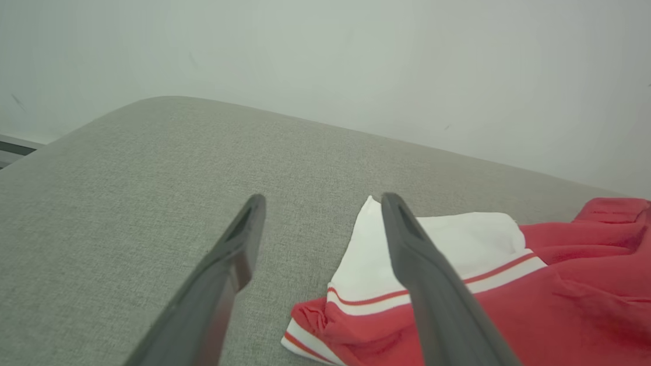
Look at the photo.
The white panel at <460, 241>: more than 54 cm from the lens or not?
No
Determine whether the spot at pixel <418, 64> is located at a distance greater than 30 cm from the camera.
Yes
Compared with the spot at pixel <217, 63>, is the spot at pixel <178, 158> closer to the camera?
Yes
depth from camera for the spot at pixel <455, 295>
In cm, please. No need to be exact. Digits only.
7
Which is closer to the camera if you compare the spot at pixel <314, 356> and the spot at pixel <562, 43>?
spot at pixel <314, 356>
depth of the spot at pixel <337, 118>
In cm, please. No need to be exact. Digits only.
66
